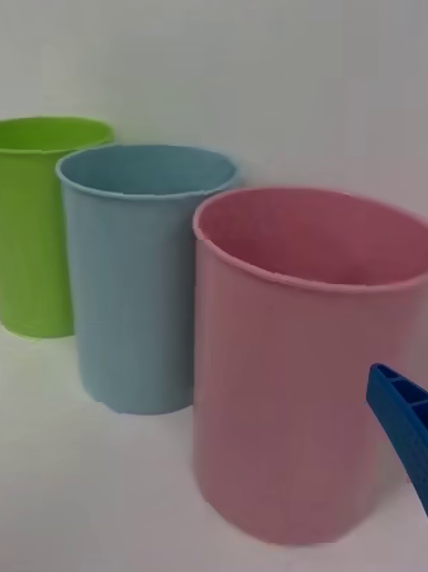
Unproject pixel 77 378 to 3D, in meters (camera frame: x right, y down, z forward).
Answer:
(-0.142, 0.095, 0.518)

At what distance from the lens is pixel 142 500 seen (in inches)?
15.88

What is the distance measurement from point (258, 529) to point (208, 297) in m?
0.183

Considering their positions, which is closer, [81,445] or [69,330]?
[81,445]

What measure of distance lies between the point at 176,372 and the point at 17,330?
225 mm

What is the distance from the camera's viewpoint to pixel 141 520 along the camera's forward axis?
388 millimetres

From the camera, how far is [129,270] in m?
0.399

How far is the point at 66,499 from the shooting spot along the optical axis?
0.398m

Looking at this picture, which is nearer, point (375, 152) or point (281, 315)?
point (281, 315)

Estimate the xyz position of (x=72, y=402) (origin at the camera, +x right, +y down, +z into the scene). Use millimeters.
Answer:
(-138, 113, 488)

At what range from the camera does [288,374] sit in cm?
30.4

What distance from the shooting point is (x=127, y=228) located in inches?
14.88

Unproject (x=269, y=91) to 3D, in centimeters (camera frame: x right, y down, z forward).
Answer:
(4.9, -17.3, 43.7)

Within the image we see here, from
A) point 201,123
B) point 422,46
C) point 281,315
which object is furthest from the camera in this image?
point 201,123

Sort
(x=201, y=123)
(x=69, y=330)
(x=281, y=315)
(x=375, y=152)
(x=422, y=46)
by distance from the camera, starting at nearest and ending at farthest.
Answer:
1. (x=281, y=315)
2. (x=422, y=46)
3. (x=375, y=152)
4. (x=201, y=123)
5. (x=69, y=330)

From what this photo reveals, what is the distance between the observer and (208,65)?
465mm

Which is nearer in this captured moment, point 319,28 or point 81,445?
point 319,28

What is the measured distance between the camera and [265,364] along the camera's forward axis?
30.6 centimetres

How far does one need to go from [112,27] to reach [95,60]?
0.050 m

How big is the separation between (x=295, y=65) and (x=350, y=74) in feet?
0.162

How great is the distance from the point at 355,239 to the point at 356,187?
0.055 meters

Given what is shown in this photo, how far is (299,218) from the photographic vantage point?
40.6 centimetres

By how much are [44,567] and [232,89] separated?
0.417 m
